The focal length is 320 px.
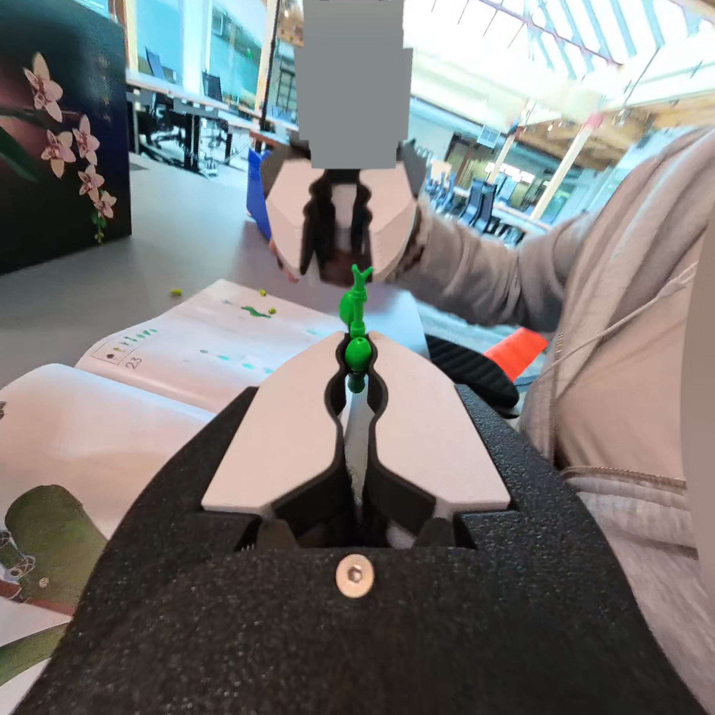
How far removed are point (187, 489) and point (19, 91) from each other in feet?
1.079

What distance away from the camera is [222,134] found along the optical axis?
4.442 m

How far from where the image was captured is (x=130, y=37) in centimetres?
327.0

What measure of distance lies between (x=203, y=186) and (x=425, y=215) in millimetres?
611

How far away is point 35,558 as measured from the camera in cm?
12.3

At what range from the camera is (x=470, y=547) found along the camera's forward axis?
0.058 m

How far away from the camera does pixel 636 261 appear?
0.220 meters

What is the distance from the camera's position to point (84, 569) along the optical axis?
125 millimetres

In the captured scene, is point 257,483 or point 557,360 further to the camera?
point 557,360

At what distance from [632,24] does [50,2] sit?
6761 mm

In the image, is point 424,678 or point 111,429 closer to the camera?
point 424,678

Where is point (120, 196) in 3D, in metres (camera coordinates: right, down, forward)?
(-0.256, -0.175, 0.341)

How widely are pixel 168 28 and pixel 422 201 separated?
6.414 meters

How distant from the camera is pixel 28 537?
0.127 m

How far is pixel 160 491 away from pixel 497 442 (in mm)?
76

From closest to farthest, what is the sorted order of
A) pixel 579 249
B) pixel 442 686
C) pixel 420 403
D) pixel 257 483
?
pixel 442 686 < pixel 257 483 < pixel 420 403 < pixel 579 249

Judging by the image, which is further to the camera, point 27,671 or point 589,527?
point 27,671

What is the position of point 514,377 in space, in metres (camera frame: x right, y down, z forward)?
(0.740, 0.091, 1.495)

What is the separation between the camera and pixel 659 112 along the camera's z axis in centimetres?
478.8

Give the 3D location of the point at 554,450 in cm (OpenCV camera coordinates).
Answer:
(15.2, 7.1, 24.6)

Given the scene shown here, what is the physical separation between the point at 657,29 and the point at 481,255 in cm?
662.3

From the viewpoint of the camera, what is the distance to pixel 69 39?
0.238m

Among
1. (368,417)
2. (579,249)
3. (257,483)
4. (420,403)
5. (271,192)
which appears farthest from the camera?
(579,249)
